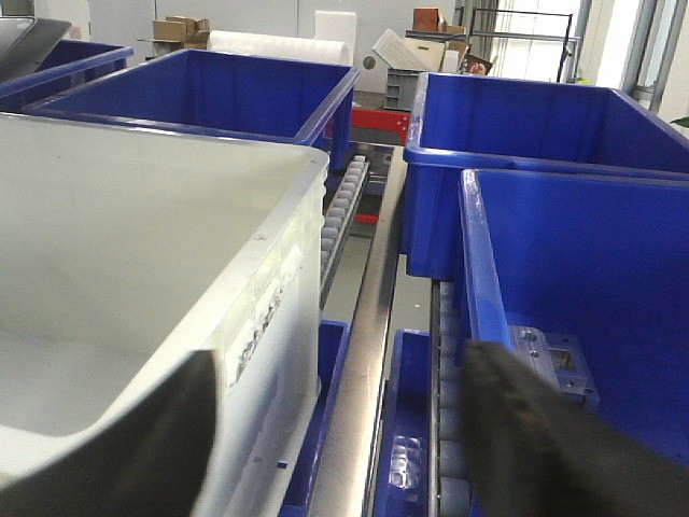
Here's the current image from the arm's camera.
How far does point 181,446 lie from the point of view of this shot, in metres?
The depth is 0.085 metres.
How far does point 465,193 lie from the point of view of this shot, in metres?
The depth is 0.512 metres.
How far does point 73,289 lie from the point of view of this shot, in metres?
The depth is 0.466 metres.
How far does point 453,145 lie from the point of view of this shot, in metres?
The depth is 1.020 metres.
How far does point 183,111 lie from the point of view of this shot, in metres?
The depth is 1.008 metres.
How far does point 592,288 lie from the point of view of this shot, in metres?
The depth is 0.592 metres.
